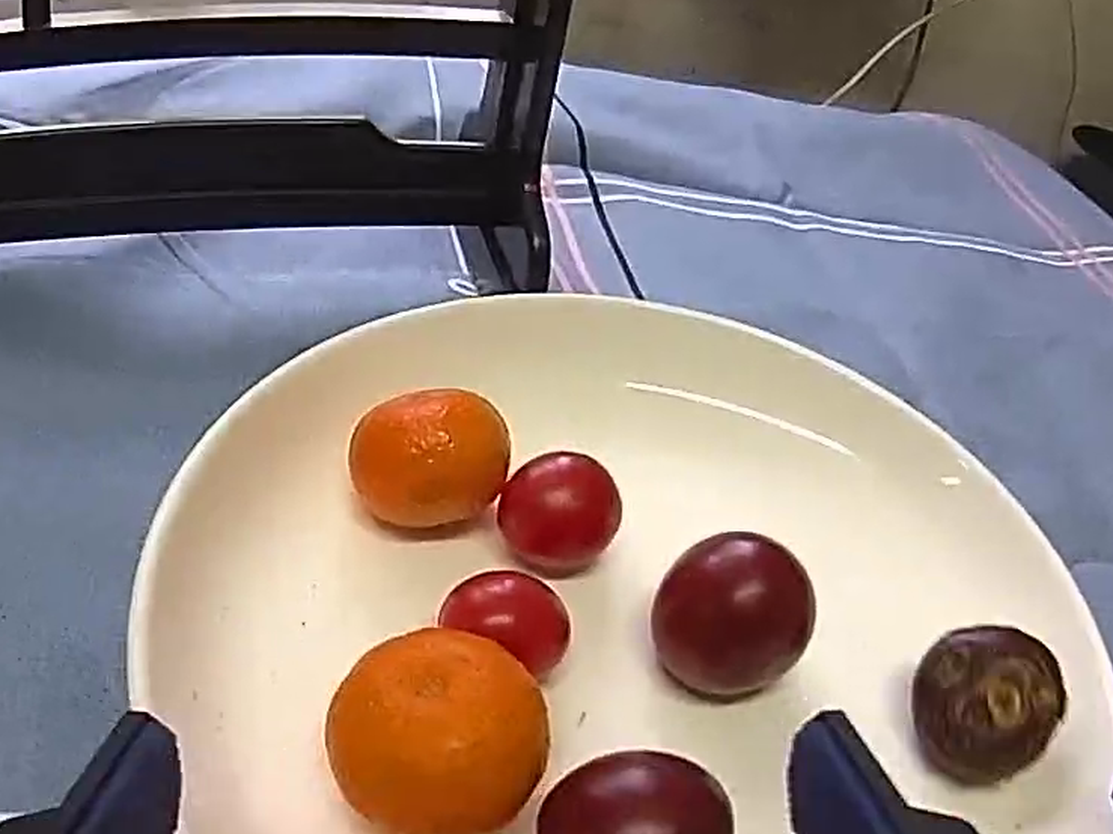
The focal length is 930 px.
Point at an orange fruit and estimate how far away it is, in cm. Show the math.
Position in the image: (439, 735)
Edge pixels: (346, 675), (529, 797)
Size in the image = √((529 − 346)² + (797 − 675)²) = 220 px
Physical size ≈ 4.3 cm
Distance = focal length × physical size ÷ size in the image = 930 × 4.3 ÷ 220 = 18.2 cm
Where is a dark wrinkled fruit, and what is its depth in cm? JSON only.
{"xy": [984, 688], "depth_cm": 20.8}
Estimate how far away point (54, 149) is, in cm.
28.8
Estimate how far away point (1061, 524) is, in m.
0.30
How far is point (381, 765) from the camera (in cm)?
17.1
